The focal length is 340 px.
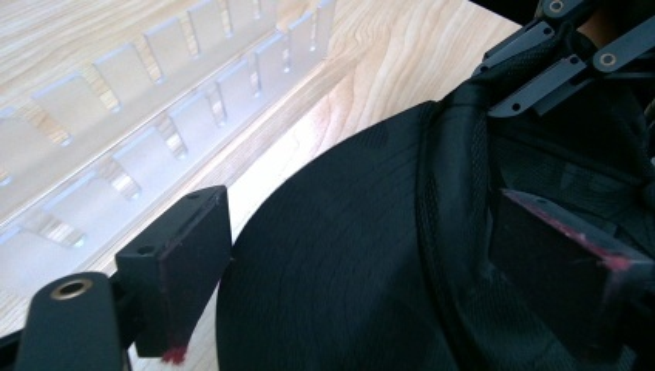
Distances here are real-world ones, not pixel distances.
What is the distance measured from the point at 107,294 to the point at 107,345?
0.044ft

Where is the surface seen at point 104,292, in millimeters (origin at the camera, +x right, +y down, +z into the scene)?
(-41, 20, 61)

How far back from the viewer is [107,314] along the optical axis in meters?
0.056

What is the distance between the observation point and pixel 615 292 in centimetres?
6.1

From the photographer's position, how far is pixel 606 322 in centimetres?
6.3

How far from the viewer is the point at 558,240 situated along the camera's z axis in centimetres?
7.2

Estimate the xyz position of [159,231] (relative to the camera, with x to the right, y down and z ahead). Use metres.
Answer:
(-0.038, 0.010, 0.076)

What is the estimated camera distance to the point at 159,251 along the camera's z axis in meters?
0.067

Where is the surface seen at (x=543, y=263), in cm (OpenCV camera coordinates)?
(5.0, 1.8, 7.7)

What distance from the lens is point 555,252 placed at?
73 millimetres

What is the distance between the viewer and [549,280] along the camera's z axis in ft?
0.247

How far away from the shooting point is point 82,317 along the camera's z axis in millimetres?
55

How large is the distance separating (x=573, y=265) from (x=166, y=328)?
8.6cm

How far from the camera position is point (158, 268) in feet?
0.217
